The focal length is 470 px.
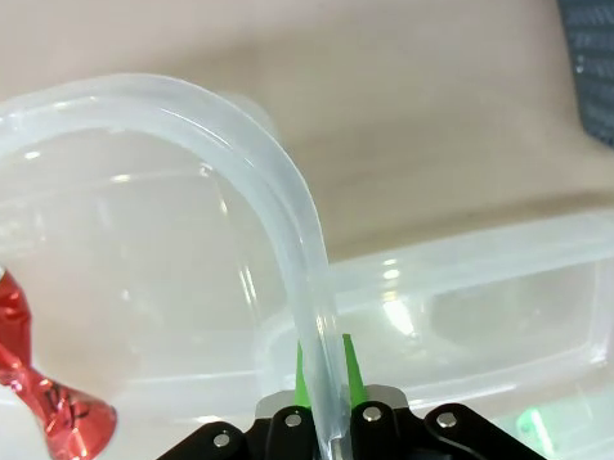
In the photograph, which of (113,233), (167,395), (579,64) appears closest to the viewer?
(579,64)

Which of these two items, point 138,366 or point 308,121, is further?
point 138,366

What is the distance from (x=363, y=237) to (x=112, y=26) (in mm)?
240

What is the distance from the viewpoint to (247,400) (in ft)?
1.330

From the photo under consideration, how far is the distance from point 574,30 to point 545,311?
9.20 inches

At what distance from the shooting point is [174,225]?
0.343 m

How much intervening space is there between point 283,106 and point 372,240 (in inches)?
4.64

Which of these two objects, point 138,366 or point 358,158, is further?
point 138,366

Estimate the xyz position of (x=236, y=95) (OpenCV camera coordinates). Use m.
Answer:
(-0.048, -0.092, 0.309)

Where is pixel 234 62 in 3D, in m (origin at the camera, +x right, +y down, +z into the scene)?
(-0.049, -0.114, 0.300)

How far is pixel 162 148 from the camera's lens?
32.1cm

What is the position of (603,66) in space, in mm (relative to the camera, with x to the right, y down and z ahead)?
(189, -109, 246)

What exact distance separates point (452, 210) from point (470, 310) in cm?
9.1

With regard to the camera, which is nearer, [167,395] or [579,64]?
[579,64]

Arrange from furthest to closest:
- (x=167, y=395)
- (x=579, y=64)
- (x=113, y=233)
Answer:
(x=167, y=395) > (x=113, y=233) > (x=579, y=64)

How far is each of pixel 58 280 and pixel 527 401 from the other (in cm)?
45.0

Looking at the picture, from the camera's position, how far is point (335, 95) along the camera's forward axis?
0.308m

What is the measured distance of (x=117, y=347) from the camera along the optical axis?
38.7 cm

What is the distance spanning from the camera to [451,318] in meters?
0.370

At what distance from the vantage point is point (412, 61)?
0.297 metres

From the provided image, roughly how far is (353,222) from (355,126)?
7.1 cm

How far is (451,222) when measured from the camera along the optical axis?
339mm

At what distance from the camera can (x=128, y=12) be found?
0.941 feet
